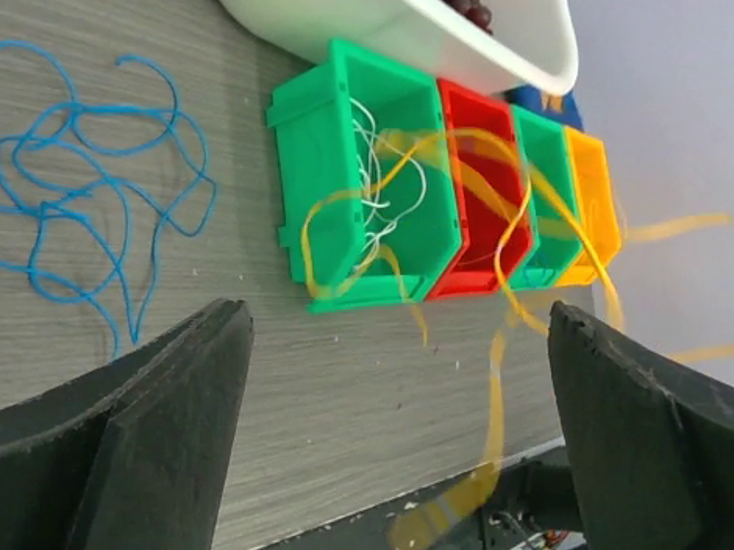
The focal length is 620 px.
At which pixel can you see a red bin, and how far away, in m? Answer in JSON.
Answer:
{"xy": [477, 147], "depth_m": 0.575}

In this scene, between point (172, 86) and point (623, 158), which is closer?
point (172, 86)

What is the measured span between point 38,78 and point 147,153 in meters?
0.07

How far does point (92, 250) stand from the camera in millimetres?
347

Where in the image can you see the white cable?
(372,171)

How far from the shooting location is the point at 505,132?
56.8cm

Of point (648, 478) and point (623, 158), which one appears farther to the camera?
point (623, 158)

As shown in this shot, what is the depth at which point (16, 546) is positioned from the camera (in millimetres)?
65

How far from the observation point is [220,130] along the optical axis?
42.2 cm

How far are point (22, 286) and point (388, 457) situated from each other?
292mm

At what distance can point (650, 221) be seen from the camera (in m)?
0.84

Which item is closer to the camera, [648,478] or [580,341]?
[648,478]

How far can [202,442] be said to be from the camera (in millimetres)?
118

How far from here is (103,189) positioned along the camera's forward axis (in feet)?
1.17

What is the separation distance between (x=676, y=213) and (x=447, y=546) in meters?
0.56

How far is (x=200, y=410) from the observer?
11.6 centimetres

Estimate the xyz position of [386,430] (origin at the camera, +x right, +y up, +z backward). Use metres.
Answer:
(0.016, -0.123, -0.495)

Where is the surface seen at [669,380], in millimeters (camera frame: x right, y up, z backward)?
(47, -16, -93)

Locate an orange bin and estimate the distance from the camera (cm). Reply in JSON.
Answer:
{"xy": [594, 186], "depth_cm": 75.0}

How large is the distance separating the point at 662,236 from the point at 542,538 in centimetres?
44.6
